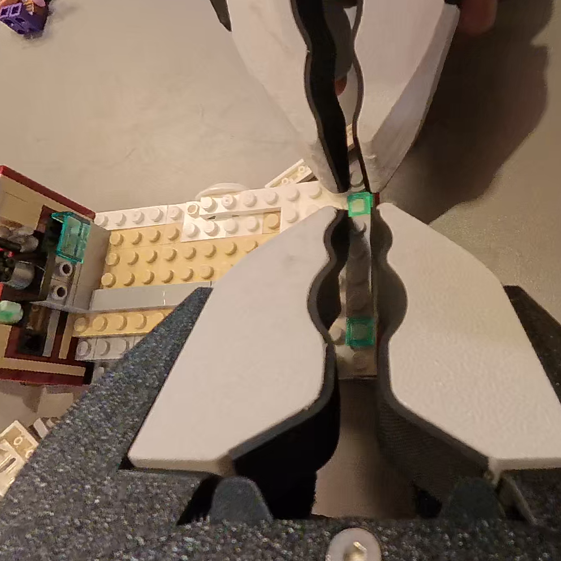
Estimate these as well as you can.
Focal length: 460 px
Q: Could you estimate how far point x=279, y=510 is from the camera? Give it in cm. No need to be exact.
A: Around 15 centimetres.
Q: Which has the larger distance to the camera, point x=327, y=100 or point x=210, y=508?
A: Point x=327, y=100.
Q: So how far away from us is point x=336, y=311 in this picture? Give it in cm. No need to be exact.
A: Around 11 centimetres.
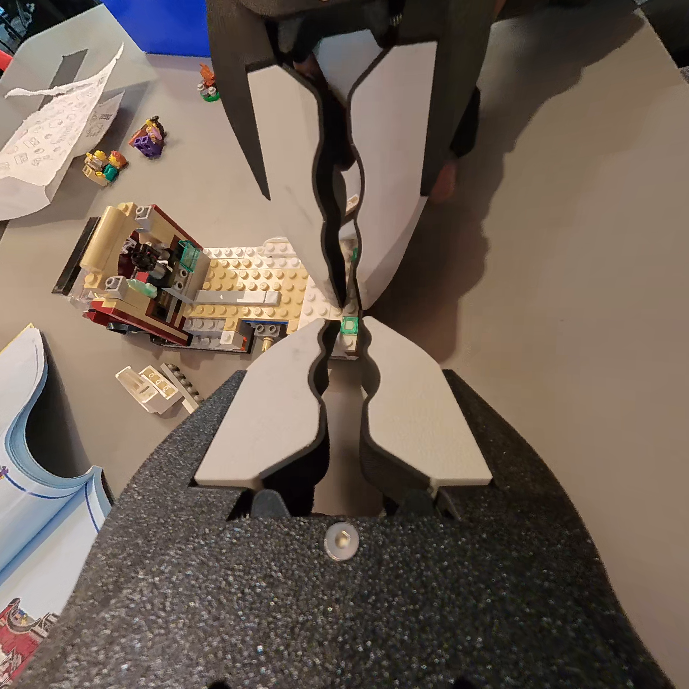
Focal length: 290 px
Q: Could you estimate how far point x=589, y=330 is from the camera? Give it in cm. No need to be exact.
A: Around 14 centimetres.
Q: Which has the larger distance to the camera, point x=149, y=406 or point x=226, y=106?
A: Point x=149, y=406.
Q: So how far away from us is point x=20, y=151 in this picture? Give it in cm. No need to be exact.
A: Around 28 centimetres.
